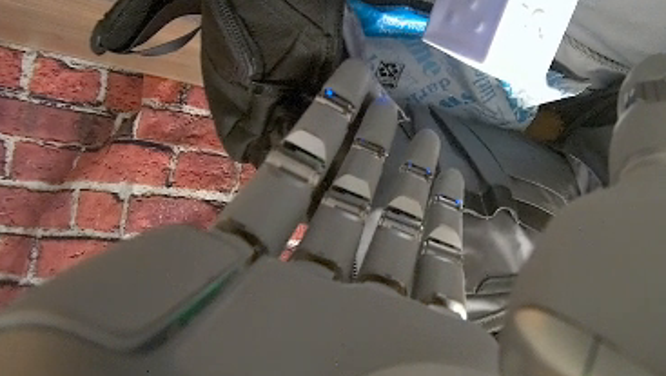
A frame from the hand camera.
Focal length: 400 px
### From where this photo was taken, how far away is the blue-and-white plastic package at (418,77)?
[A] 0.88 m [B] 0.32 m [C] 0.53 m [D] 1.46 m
B

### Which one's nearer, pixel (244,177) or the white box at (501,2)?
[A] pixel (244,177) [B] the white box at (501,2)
B

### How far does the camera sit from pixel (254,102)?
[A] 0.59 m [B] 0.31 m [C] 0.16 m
B

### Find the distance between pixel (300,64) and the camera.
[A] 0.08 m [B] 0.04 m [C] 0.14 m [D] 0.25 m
D

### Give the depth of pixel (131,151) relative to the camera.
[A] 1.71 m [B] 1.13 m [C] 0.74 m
C

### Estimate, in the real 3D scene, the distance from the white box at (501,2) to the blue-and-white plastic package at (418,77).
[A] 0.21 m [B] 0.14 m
B

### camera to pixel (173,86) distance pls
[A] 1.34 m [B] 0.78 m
B

